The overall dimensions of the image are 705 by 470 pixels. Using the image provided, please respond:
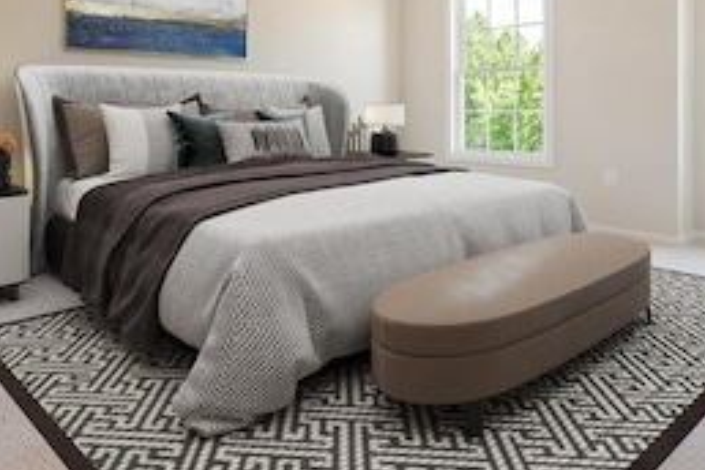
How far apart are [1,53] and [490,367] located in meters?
3.31

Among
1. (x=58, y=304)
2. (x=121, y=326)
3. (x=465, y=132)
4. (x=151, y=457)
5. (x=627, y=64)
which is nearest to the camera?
(x=151, y=457)

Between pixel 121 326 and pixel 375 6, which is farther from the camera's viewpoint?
pixel 375 6

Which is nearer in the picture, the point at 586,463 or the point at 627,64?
the point at 586,463

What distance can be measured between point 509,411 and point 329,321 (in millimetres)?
684

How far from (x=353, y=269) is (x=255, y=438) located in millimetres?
702

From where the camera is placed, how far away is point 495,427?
7.98 ft

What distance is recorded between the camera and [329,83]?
224 inches

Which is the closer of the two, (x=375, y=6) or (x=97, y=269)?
(x=97, y=269)

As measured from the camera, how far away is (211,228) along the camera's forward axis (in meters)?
2.54

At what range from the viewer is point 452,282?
8.31 ft

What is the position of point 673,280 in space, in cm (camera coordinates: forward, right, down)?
(430, 182, 20)

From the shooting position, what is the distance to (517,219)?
3391 mm

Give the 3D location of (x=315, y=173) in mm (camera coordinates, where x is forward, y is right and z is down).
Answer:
(3561, -225, -355)

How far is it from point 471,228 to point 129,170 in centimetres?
192

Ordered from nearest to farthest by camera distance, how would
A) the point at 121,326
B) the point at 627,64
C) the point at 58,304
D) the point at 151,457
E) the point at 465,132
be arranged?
the point at 151,457 < the point at 121,326 < the point at 58,304 < the point at 627,64 < the point at 465,132

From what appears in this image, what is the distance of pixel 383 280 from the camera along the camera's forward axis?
2693mm

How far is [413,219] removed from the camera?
2.88m

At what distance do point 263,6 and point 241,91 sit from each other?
903 millimetres

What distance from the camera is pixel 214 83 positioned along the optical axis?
464cm

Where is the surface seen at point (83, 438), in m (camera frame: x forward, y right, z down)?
(2.18, -0.89, 0.64)

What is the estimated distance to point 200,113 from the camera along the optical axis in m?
4.30

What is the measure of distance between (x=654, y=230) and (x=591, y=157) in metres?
0.72
